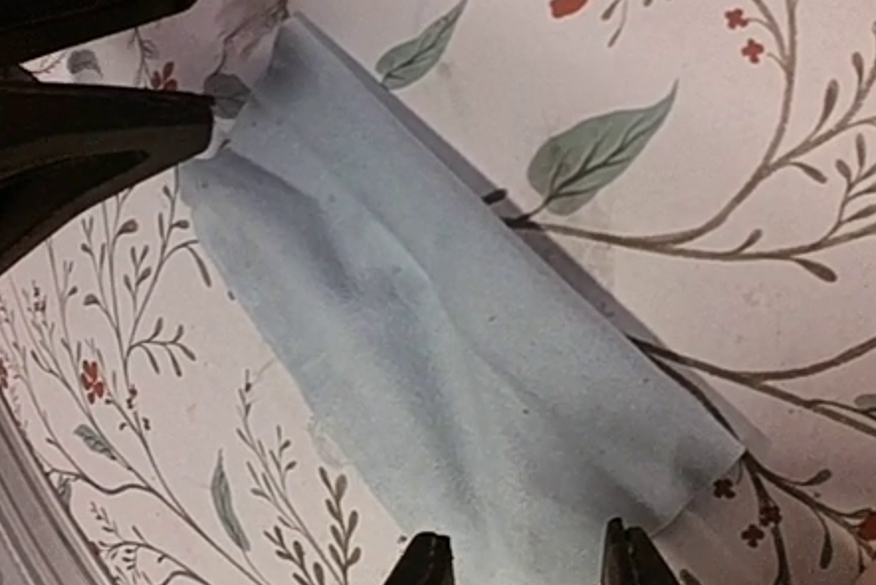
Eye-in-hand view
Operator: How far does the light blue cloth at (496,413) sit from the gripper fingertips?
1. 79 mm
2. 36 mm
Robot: 2.
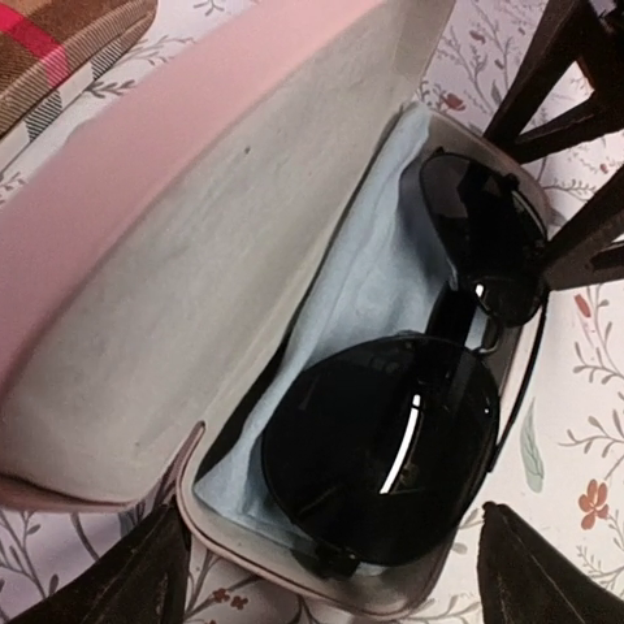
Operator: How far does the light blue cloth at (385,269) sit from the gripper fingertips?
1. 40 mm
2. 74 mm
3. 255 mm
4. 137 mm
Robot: 2.
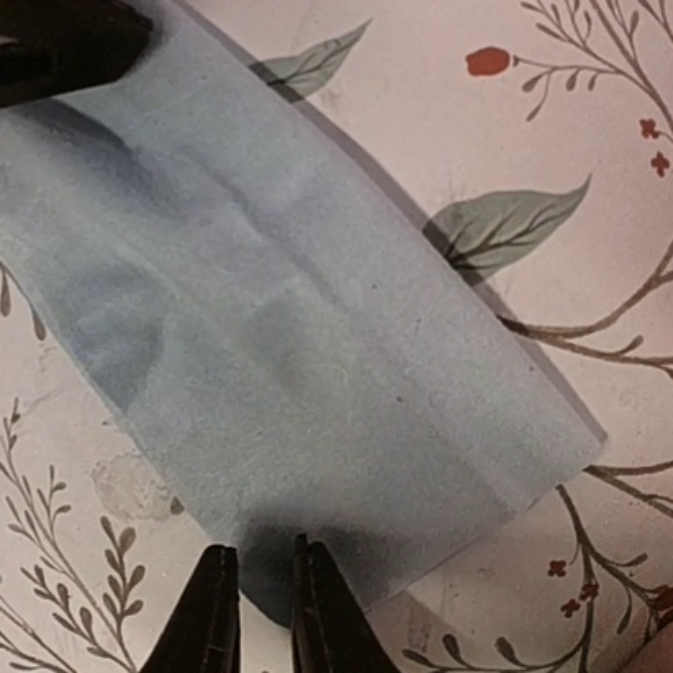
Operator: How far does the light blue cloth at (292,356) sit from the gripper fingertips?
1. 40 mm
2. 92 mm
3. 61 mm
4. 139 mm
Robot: 1.
